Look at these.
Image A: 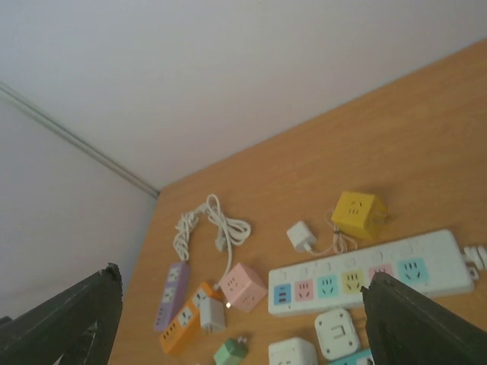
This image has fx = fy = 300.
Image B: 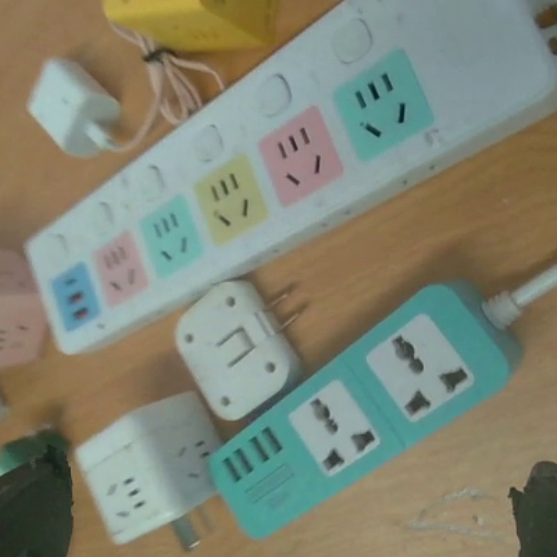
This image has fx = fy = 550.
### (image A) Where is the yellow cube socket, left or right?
Right

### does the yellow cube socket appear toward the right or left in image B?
Left

